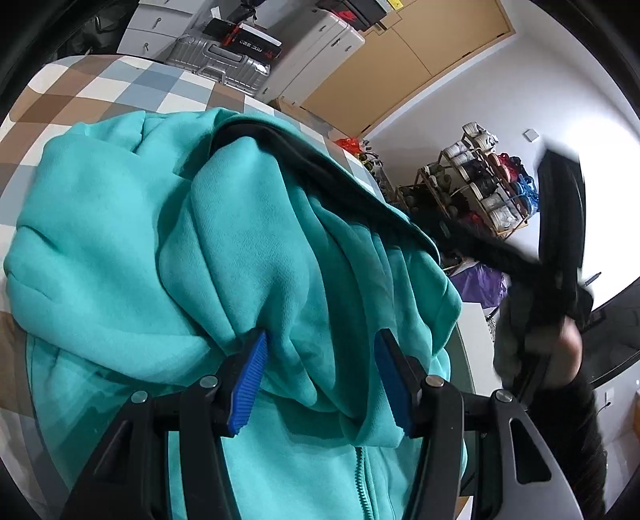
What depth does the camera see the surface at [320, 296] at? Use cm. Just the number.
12.7

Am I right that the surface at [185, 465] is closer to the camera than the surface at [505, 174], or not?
Yes.

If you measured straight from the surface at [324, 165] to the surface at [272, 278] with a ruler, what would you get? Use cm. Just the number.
7.9

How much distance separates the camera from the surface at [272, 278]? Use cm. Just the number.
11.6

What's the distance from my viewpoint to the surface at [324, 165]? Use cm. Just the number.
14.2

